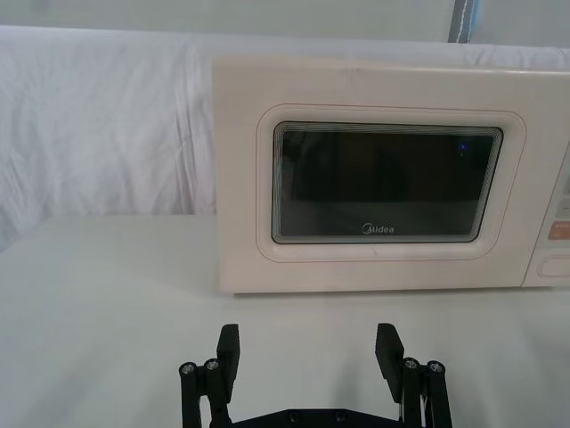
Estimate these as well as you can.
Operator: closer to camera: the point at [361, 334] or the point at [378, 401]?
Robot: The point at [378, 401]
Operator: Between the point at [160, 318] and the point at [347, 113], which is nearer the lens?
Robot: The point at [347, 113]
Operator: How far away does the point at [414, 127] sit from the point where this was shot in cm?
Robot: Approx. 33.0 cm
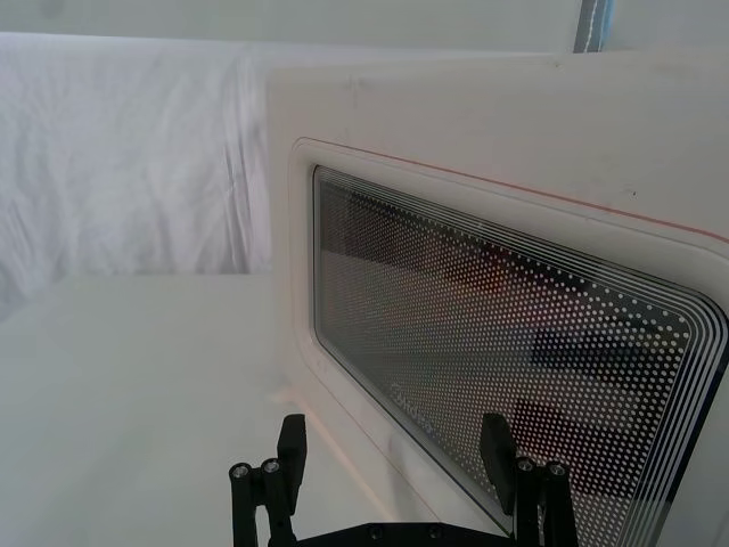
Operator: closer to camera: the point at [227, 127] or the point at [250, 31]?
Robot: The point at [227, 127]
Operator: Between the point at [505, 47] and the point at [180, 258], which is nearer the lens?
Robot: The point at [180, 258]
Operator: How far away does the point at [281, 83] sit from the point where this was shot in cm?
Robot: Approx. 28.5 cm
